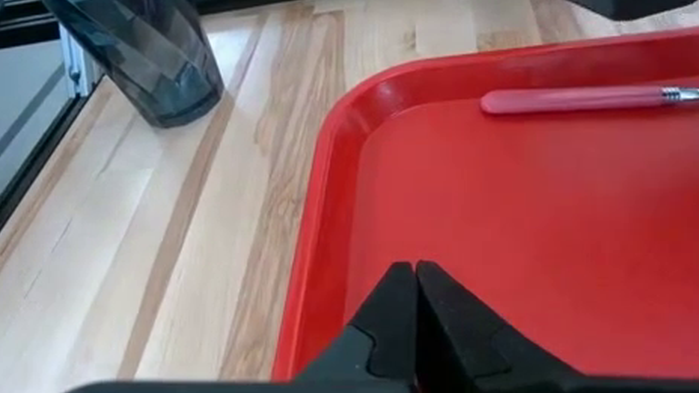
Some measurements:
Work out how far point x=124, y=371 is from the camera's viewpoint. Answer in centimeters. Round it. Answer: Estimated at 24 cm.
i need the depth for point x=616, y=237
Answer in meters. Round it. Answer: Maybe 0.22 m.
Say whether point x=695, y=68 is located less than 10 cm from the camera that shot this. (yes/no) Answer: no
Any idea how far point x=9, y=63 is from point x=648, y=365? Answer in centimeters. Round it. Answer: Somewhere around 64 cm.
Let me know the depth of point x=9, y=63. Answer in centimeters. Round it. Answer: Its depth is about 55 cm.
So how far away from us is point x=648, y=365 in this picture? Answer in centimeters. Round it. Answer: 18 cm or so.
